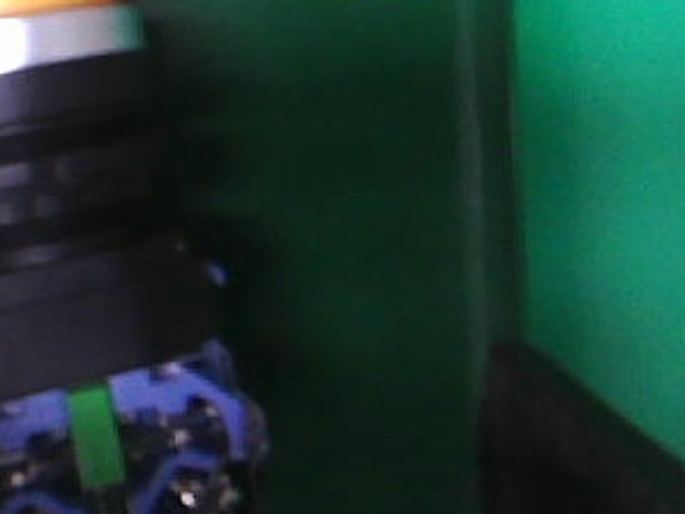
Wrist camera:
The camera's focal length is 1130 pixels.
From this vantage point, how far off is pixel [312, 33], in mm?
Approximately 157mm.
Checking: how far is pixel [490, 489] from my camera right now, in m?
0.118m, roughly.
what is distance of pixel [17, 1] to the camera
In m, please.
Pixel [17, 1] sits about 0.117m away.
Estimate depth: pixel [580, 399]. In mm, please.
I'd say 106mm.
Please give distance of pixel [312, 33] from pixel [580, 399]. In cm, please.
Around 7.2cm, point to point.
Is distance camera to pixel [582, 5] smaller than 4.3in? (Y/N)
N
